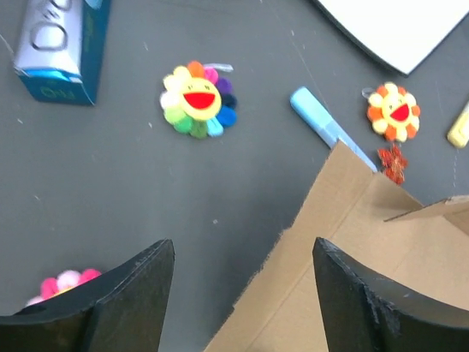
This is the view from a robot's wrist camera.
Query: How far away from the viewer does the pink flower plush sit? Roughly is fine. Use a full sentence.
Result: Looking through the camera, the pink flower plush is about 24 cm away.
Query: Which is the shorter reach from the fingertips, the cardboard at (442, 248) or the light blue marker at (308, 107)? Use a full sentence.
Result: Among the cardboard at (442, 248) and the light blue marker at (308, 107), the end effector's fingertips are closer to the cardboard.
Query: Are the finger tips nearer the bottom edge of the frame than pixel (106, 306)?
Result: No.
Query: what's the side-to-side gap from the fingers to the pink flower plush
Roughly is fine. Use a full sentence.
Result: The horizontal offset in the image from the tool tip to the pink flower plush is 13 cm to the left.
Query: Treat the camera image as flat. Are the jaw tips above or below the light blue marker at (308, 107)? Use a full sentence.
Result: The jaw tips appear below the light blue marker at (308, 107) in the camera image.
